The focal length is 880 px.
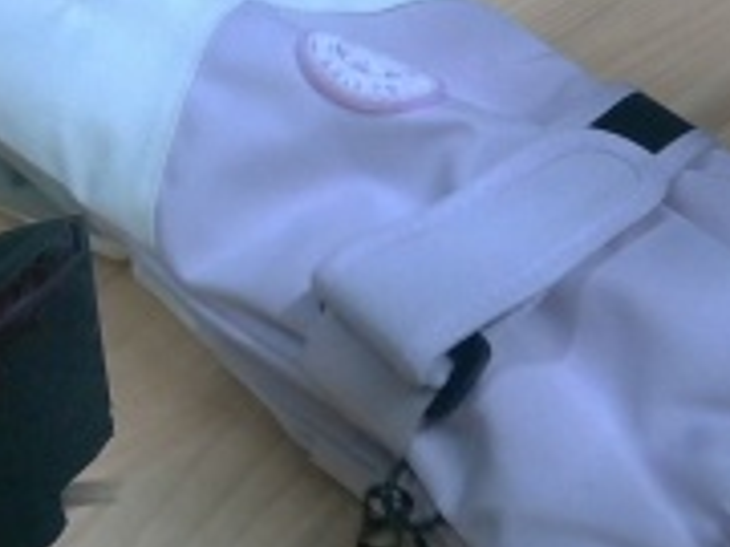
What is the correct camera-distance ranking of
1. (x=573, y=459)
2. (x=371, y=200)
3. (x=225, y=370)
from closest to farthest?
(x=573, y=459) → (x=371, y=200) → (x=225, y=370)

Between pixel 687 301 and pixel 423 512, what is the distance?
2.16 inches

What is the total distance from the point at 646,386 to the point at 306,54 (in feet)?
0.290

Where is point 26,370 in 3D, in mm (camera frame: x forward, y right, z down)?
(76, -28, 8)

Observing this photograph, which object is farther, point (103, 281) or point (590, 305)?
point (103, 281)

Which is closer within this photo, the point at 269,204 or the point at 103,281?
the point at 269,204

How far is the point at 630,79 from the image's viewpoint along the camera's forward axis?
295 millimetres

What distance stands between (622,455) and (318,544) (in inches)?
3.21

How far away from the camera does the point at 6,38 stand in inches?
7.46

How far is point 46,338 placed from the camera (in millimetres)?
78

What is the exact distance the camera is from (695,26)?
0.318 meters

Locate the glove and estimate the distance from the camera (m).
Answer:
(403, 224), 0.150 m

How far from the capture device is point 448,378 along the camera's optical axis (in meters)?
0.141

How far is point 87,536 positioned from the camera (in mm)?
191

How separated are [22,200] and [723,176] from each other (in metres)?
0.163

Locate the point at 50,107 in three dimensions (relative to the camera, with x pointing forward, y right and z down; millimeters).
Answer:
(182, -63, -34)

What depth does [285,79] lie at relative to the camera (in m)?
0.169

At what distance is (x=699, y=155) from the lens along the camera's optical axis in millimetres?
168
